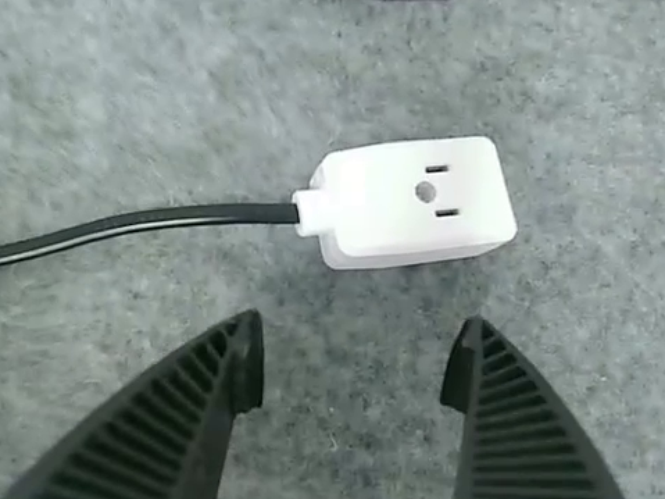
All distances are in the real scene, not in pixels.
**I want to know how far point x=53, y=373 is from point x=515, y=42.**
17.1 cm

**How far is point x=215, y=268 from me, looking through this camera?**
16.4 cm

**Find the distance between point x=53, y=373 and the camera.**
14.9 cm

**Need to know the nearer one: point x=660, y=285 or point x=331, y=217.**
point x=331, y=217

